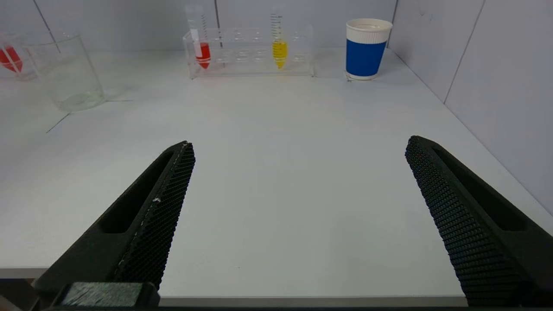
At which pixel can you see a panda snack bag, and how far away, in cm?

I don't see the panda snack bag anywhere in the frame.

